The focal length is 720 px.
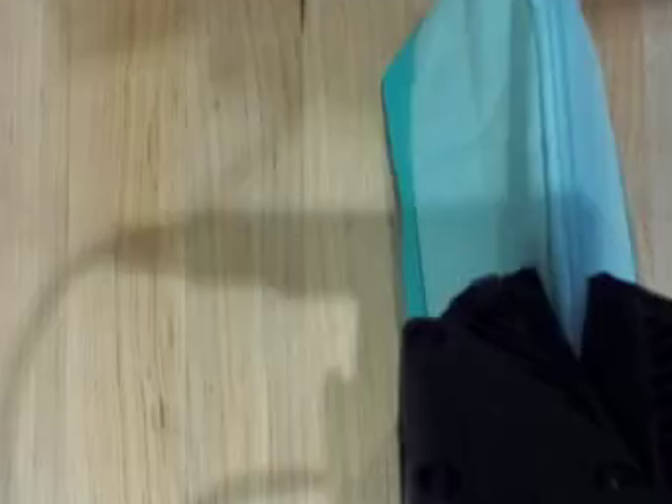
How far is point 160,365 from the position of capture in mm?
281

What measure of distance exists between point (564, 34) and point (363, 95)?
0.358 ft

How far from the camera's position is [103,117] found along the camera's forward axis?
288 millimetres

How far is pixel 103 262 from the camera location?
28.5 centimetres

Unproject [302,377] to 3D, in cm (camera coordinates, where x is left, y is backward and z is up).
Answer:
(1.3, -27.8, -4.8)

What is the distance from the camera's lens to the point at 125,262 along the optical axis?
0.284 m

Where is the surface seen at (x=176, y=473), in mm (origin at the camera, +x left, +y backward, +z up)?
(60, -279, -84)

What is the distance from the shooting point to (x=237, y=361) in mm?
280

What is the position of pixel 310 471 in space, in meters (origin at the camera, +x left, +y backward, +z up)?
(0.009, -0.276, -0.083)

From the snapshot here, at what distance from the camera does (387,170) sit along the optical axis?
281 mm

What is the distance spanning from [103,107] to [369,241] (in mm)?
117

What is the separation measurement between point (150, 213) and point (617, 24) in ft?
0.657

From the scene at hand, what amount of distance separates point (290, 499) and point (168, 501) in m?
0.046

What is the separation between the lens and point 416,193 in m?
0.223

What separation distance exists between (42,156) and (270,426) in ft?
0.452

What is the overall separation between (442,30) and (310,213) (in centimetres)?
9.3

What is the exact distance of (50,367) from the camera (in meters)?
0.284

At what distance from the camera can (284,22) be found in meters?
0.287
